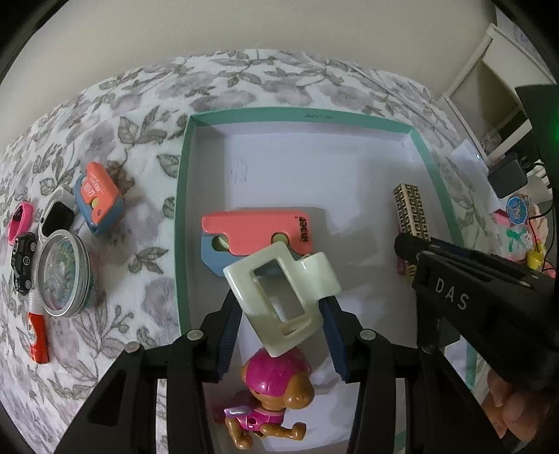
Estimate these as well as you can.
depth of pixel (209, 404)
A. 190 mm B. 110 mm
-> B
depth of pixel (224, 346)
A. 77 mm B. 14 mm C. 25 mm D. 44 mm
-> A
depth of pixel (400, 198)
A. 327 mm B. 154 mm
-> B
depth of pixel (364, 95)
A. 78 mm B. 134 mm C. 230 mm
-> C
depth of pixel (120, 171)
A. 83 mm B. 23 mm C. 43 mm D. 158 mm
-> D
